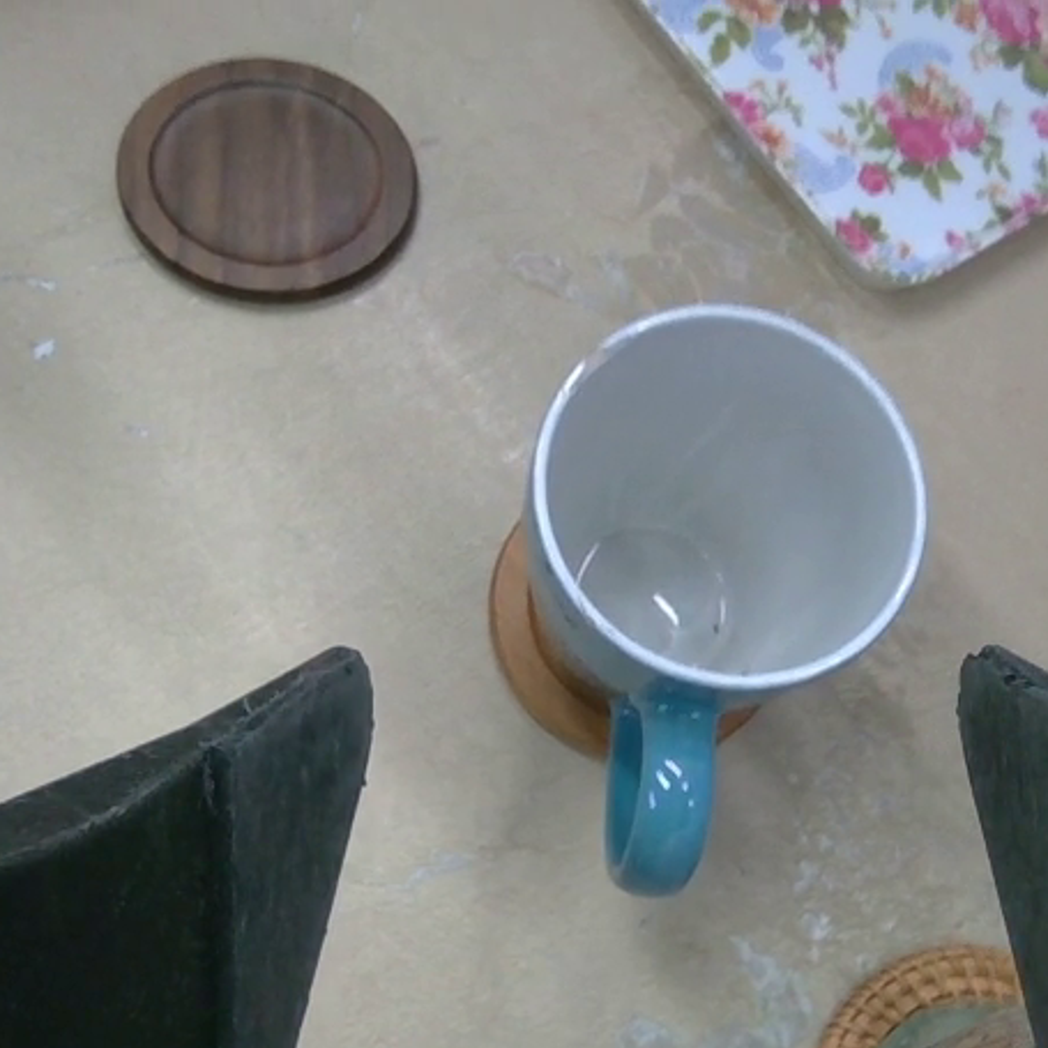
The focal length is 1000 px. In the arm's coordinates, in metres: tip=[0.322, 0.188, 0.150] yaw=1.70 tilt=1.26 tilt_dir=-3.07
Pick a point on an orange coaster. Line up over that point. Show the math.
Orange coaster: at (565, 708)
Going straight down, the gripper lands at: (567, 796)
Error right in the picture ≈ -0.002 m
Error up in the picture ≈ 0.023 m
Picture right, in the arm's axes = (cos(yaw), sin(yaw)) = (cos(1.70), sin(1.70)) = (-0.129, 0.992)
Picture up, in the arm's axes = (-sin(yaw), cos(yaw)) = (-0.992, -0.129)
Move = error right × picture right + error up × picture up = -0.002 × (-0.129, 0.992) + 0.023 × (-0.992, -0.129) = (-0.023, -0.005) m
Goal = tip + move = (0.322, 0.188) + (-0.023, -0.005) = (0.299, 0.183) m
Distance to move = √((-0.023)² + (-0.005)²) = 0.024 m
Lined up before the move (within 0.02 m)? 0.024 ≥ 0.02, so no
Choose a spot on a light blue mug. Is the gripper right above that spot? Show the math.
Light blue mug: at (726, 491)
Going straight down, the gripper lands at: (567, 796)
Error right in the picture ≈ 0.031 m
Error up in the picture ≈ 0.068 m
Picture right, in the arm's axes = (cos(yaw), sin(yaw)) = (cos(1.70), sin(1.70)) = (-0.129, 0.992)
Picture up, in the arm's axes = (-sin(yaw), cos(yaw)) = (-0.992, -0.129)
Move = error right × picture right + error up × picture up = 0.031 × (-0.129, 0.992) + 0.068 × (-0.992, -0.129) = (-0.071, 0.022) m
Goal = tip + move = (0.322, 0.188) + (-0.071, 0.022) = (0.251, 0.210) m
Distance to move = √((-0.071)² + 0.022²) = 0.074 m
Lined up (within 0.02 m)? 0.074 ≥ 0.02, so no
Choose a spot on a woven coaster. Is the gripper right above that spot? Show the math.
Woven coaster: at (924, 1037)
Going straight down, the gripper lands at: (567, 796)
Error right in the picture ≈ 0.093 m
Error up in the picture ≈ -0.062 m
Picture right, in the arm's axes = (cos(yaw), sin(yaw)) = (cos(1.70), sin(1.70)) = (-0.129, 0.992)
Picture up, in the arm's axes = (-sin(yaw), cos(yaw)) = (-0.992, -0.129)
Move = error right × picture right + error up × picture up = 0.093 × (-0.129, 0.992) + (-0.062) × (-0.992, -0.129) = (0.050, 0.100) m
Goal = tip + move = (0.322, 0.188) + (0.050, 0.100) = (0.372, 0.288) m
Distance to move = √(0.050² + 0.100²) = 0.112 m
Lined up (within 0.02 m)? 0.112 ≥ 0.02, so no
